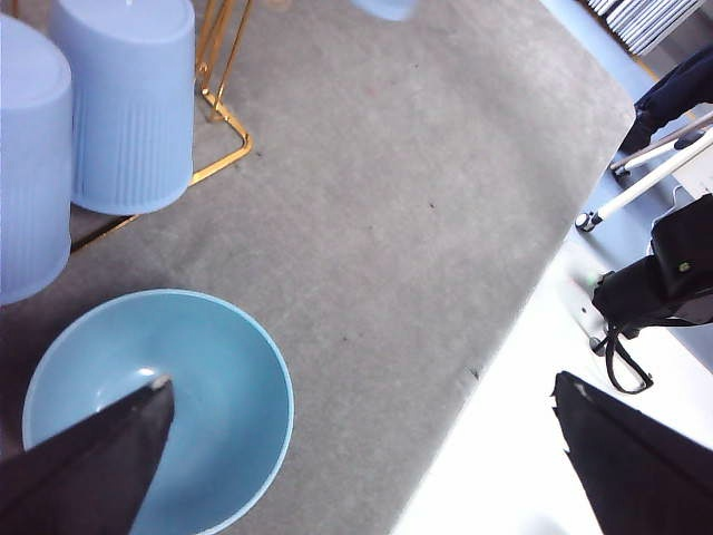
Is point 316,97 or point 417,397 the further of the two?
point 316,97

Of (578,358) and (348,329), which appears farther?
(578,358)

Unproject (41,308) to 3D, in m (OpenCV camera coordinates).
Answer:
(-0.182, 0.023, 0.287)

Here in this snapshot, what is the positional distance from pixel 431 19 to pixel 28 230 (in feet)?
1.813

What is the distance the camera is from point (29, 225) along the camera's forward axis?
0.717 ft

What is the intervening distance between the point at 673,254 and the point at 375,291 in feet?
0.829

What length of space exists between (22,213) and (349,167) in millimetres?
278

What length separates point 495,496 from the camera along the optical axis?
1.211ft

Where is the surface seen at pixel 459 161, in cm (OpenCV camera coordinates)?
(9.9, -11.2, 52.8)

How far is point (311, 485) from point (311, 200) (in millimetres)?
214

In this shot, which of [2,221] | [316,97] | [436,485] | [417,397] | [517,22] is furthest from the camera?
[517,22]

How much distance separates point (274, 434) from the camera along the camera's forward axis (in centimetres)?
26.7

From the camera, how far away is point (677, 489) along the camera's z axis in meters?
0.079

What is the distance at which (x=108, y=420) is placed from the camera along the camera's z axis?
0.099 metres

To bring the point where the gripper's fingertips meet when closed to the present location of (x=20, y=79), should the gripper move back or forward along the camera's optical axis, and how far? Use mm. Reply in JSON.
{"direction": "forward", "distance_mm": 61}

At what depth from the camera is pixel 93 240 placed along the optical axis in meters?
0.319

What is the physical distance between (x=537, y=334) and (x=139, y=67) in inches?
15.02

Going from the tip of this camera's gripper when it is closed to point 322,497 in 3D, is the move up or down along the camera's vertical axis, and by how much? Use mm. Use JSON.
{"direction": "down", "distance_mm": 112}

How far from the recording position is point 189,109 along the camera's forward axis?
0.892 feet

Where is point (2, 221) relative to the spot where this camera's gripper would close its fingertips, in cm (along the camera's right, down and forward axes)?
(-14.8, -4.9, 8.3)

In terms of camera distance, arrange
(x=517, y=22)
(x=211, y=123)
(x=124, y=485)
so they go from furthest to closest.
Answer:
(x=517, y=22) → (x=211, y=123) → (x=124, y=485)

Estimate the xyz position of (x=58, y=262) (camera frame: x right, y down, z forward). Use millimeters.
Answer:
(-154, -3, 256)

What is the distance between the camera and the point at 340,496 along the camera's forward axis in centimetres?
31.9

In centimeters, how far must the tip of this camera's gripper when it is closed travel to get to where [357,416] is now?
23.6

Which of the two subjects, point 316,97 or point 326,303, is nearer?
point 326,303

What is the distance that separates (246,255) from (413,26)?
39.5cm

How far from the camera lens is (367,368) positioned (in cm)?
36.7
